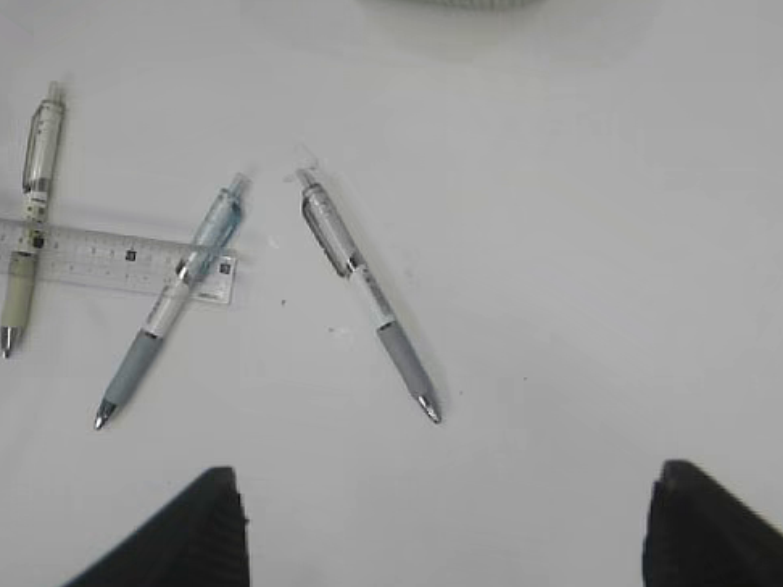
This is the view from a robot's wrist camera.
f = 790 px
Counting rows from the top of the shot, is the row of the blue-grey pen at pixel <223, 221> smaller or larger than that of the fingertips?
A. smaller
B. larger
A. smaller

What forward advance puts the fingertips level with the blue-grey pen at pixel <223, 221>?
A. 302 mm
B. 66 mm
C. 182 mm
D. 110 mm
A. 302 mm

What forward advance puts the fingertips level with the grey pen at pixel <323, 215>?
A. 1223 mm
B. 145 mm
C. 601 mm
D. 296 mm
D. 296 mm

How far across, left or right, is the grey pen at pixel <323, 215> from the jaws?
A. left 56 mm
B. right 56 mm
A. left 56 mm

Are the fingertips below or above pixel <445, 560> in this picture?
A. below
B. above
B. above

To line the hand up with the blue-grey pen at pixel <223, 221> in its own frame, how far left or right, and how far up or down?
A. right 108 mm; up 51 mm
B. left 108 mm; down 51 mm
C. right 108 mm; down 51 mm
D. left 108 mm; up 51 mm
B. left 108 mm; down 51 mm

